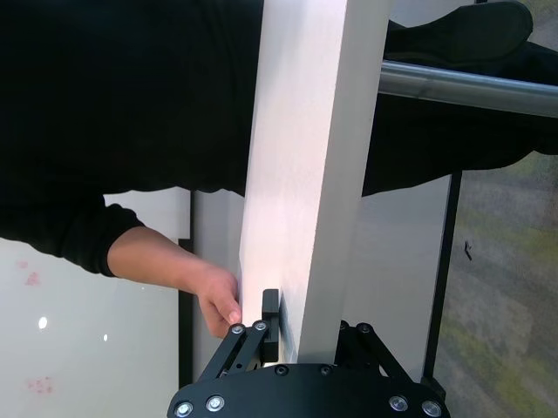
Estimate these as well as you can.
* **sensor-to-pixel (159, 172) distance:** 563mm
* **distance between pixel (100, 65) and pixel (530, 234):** 1159mm
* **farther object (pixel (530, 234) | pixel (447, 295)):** pixel (447, 295)
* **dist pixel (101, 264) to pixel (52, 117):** 235mm
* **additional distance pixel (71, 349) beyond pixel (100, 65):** 842mm
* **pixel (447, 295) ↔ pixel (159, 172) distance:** 1313mm
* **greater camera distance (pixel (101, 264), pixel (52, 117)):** pixel (101, 264)
